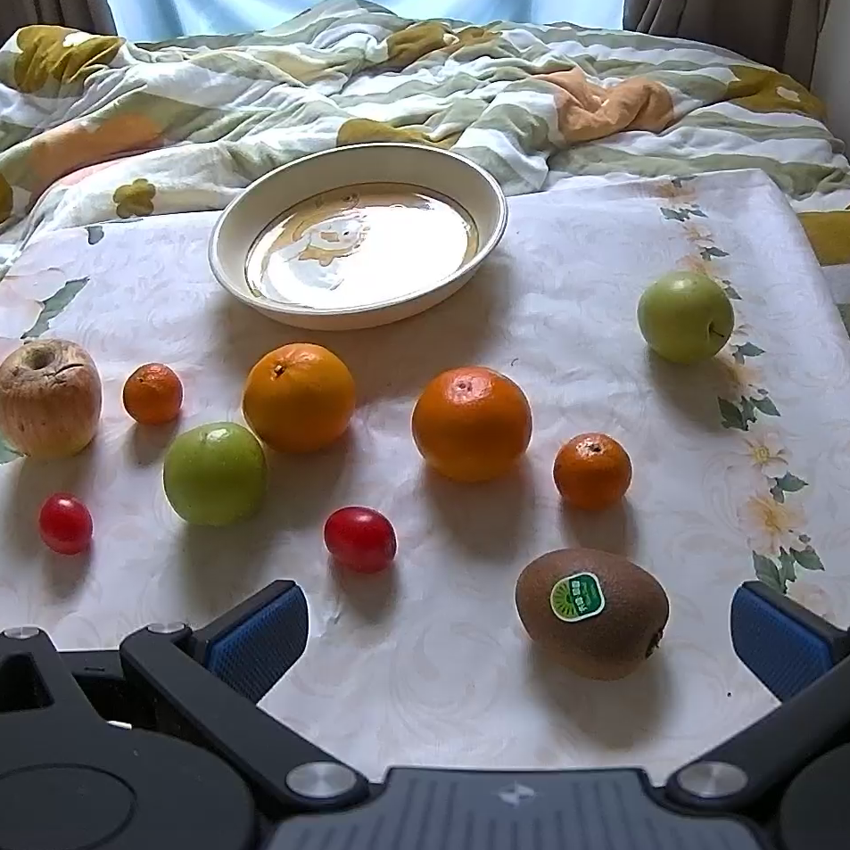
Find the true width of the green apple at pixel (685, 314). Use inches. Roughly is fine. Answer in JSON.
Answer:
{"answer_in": 2}
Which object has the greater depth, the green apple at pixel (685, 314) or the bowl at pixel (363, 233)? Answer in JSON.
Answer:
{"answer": "bowl"}
